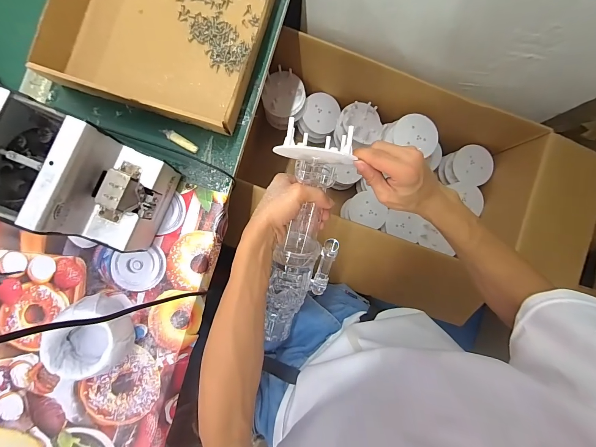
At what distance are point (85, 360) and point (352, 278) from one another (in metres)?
0.498

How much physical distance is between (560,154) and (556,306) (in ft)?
1.663

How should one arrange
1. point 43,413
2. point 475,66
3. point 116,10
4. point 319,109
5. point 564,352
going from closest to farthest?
point 564,352, point 43,413, point 116,10, point 475,66, point 319,109

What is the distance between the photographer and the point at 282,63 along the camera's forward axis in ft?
2.301

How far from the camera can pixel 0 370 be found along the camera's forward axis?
422mm

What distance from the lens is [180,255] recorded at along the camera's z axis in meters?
0.448

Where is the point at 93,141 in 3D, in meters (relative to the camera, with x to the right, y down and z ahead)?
(-0.224, -0.089, 0.329)

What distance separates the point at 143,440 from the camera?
1.401 feet

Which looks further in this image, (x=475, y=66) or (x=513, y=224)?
(x=513, y=224)

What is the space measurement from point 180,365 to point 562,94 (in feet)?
2.920

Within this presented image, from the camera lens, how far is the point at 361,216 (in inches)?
31.13

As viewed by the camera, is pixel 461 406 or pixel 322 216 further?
pixel 322 216

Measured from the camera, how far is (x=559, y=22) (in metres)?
0.484

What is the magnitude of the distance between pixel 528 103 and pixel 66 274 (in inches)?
37.11

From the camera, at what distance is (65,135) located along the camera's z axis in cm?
31.0

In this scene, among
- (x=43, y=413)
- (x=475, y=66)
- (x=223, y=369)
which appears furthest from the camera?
(x=475, y=66)

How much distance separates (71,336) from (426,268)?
586 mm

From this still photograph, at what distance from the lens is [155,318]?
43.9 centimetres

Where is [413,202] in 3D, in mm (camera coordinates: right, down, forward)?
(137, -25, 357)

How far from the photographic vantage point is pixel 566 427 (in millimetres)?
197

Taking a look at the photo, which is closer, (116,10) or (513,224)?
(116,10)

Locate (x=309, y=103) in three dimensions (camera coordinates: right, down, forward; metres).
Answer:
(0.031, -0.313, 0.784)

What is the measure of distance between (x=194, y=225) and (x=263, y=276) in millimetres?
147
